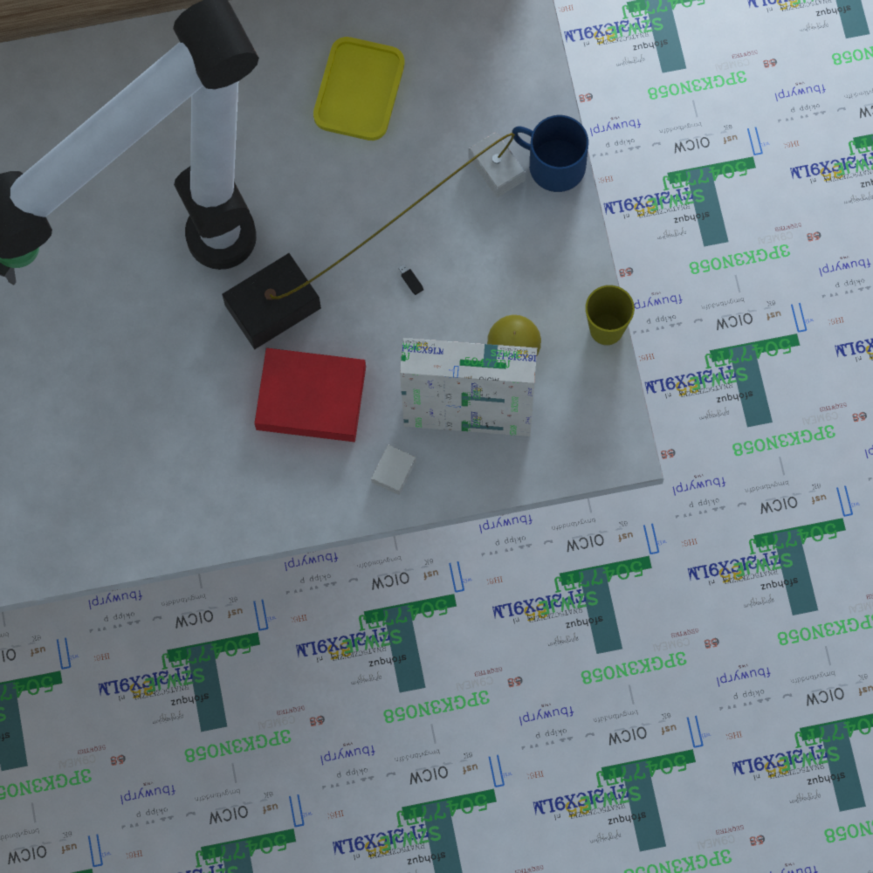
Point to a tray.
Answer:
(359, 88)

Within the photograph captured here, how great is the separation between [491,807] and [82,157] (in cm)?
171.8

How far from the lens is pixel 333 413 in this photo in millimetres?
4135

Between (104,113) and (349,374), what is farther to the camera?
(349,374)

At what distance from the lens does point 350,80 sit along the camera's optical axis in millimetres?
4329

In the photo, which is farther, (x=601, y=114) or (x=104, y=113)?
(x=601, y=114)

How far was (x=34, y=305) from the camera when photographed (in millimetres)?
4230

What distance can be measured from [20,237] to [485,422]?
2.635ft

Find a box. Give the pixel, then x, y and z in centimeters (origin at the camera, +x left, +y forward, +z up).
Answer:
[310, 395], at (19.6, 414.4, 6.4)

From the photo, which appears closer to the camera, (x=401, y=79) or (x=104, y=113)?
(x=104, y=113)

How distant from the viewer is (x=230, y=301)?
4166 millimetres

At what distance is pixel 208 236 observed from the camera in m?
4.098

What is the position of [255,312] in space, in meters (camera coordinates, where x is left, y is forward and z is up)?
(0.282, 4.161, 0.194)

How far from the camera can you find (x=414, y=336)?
4.209 metres

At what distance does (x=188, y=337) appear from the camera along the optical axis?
13.821 feet

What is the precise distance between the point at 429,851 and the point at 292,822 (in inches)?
10.02

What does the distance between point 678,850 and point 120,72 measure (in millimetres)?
1730

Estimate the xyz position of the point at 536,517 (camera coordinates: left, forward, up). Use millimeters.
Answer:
(-189, 5041, -152)

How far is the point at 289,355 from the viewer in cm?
416.2
